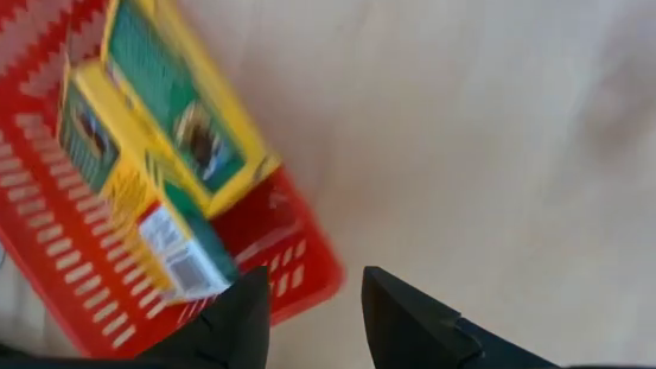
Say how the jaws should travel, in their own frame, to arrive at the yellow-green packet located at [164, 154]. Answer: 4.9 cm to the left, 3.1 cm up, 3.3 cm forward
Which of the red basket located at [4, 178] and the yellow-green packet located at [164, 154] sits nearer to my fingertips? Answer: the yellow-green packet
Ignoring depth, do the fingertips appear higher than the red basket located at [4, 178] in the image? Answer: no
